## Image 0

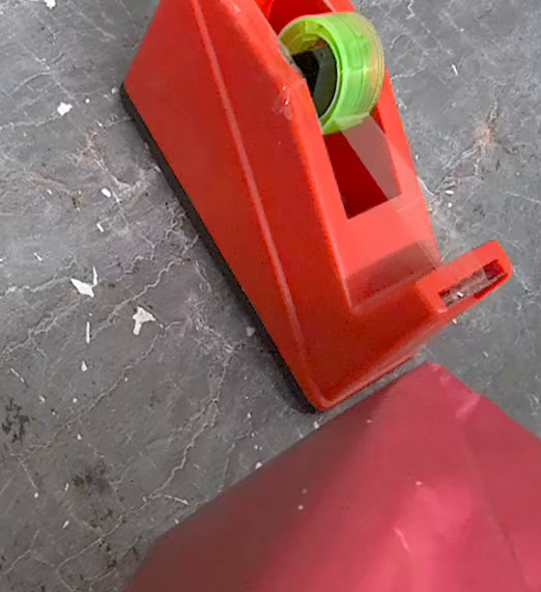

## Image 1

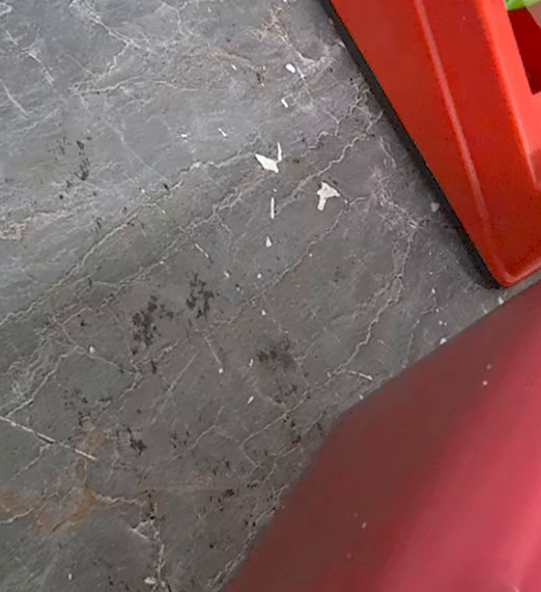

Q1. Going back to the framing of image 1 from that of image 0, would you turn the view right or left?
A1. left

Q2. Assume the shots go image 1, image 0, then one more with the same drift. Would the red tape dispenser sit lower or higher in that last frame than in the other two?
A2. lower

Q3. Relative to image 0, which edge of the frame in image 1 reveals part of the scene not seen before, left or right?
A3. left

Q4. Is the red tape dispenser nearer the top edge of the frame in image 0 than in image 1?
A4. no

